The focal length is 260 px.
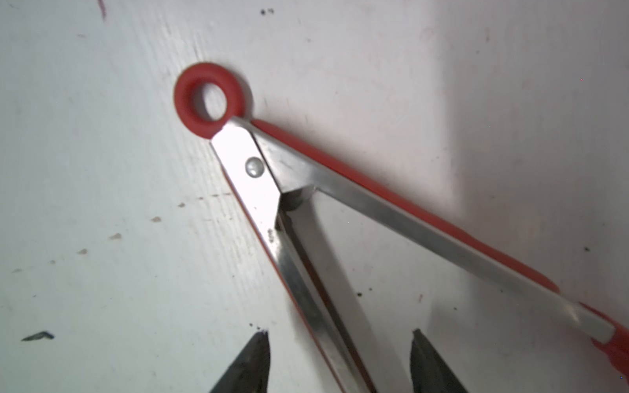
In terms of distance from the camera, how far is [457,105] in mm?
91

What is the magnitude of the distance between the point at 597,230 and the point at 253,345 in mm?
137

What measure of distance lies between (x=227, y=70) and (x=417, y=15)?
0.066 metres

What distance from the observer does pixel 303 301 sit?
0.314 feet

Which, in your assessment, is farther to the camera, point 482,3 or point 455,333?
point 455,333

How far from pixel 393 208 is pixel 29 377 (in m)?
0.180

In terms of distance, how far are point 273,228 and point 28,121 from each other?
98mm

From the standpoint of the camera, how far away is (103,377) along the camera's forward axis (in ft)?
0.428

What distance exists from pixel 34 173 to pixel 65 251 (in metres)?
0.030

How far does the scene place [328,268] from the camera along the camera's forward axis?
10.9 cm

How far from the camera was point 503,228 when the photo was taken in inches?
3.91

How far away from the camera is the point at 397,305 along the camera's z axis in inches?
4.35

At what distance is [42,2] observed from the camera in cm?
9.5

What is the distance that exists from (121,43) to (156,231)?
2.49 inches

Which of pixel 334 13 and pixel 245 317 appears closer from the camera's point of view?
pixel 334 13

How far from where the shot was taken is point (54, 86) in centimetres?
10.1

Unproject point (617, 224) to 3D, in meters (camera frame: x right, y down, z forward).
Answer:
(0.120, 0.011, 0.095)

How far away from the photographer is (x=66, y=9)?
95mm

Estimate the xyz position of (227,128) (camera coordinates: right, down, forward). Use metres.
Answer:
(-0.027, -0.020, 0.086)

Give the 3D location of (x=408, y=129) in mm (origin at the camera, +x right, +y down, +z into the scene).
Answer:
(35, -23, 94)

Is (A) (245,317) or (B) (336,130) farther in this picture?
(A) (245,317)
